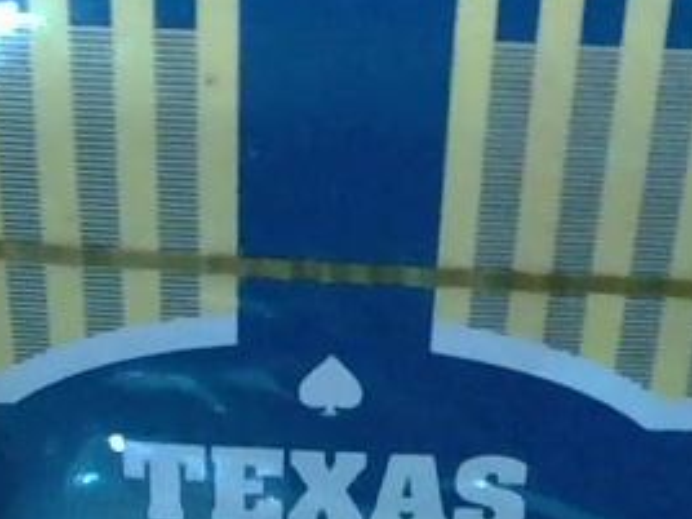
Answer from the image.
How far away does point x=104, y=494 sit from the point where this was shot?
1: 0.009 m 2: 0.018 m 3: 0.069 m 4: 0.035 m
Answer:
3
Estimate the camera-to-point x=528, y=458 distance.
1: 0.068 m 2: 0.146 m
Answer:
1
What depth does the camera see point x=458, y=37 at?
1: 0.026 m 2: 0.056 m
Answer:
2
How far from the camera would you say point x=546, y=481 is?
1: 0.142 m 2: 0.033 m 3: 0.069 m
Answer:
3
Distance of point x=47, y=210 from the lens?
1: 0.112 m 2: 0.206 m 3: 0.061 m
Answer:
3
